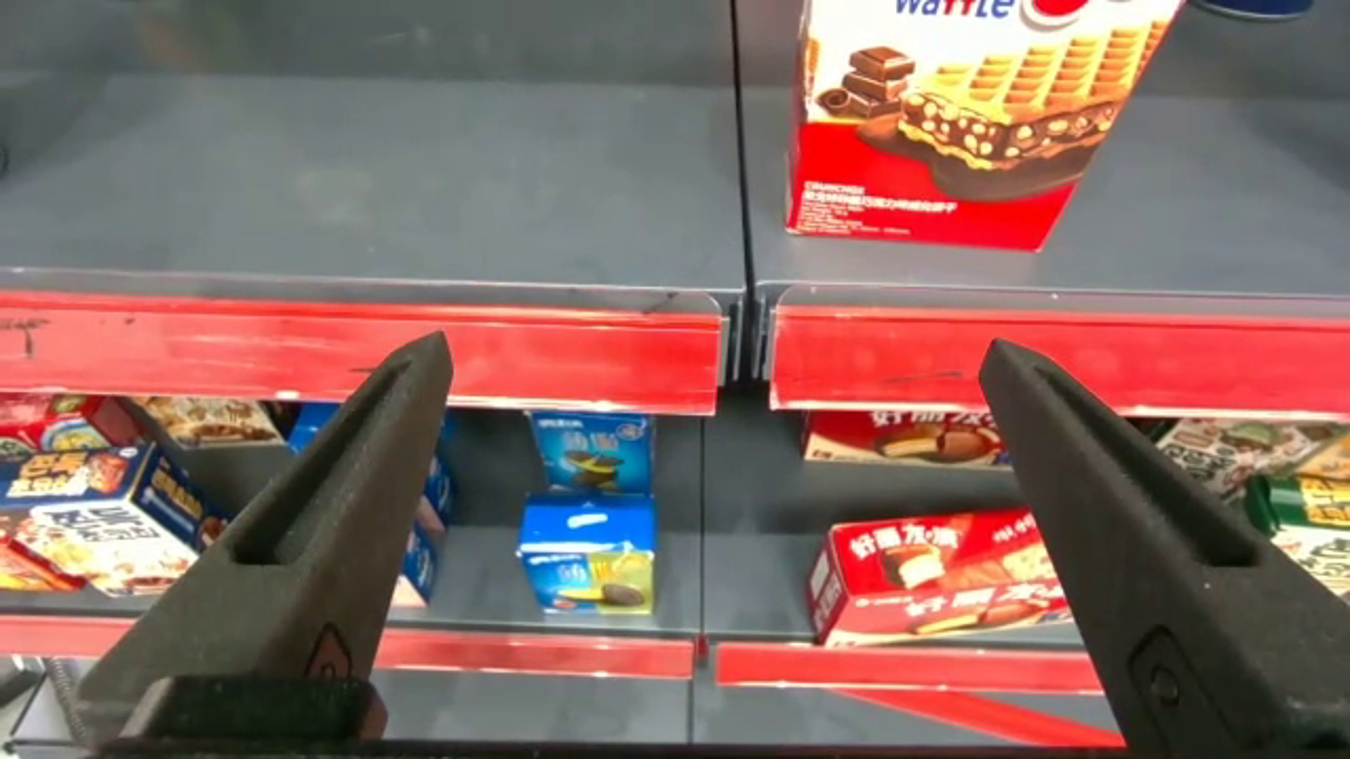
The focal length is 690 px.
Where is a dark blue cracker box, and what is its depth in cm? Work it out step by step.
Pixel: (587, 534)
Edges: (519, 553), (654, 553)
Size in pixels = 654 - 519 = 135 px
True size ~ 9.5 cm
Depth = focal length * true size / size in pixels = 690 * 9.5 / 135 = 48.6 cm
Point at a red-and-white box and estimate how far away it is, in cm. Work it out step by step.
Pixel: (962, 93)
Edges: (796, 125), (1112, 125)
Size in pixels = 1112 - 796 = 316 px
True size ~ 9.8 cm
Depth = focal length * true size / size in pixels = 690 * 9.8 / 316 = 21.4 cm
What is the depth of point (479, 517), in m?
0.619
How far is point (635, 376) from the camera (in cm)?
25.9
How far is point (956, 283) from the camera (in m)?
0.249
